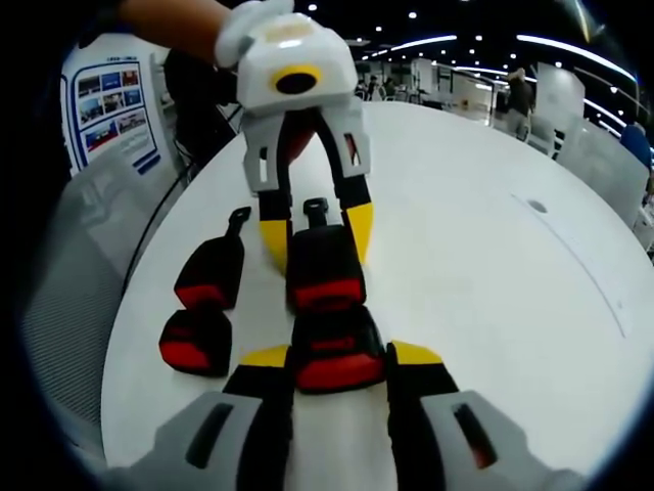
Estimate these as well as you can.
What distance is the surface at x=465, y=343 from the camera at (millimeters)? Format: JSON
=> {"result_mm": 116}
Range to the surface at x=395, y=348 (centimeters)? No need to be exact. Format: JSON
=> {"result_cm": 10}
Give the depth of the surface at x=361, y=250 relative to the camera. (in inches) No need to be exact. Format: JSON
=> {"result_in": 7}
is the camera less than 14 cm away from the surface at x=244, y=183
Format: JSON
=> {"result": false}
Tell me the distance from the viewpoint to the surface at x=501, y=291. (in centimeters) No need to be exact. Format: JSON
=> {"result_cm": 14}
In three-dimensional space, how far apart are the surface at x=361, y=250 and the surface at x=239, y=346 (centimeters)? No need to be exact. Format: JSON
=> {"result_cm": 12}
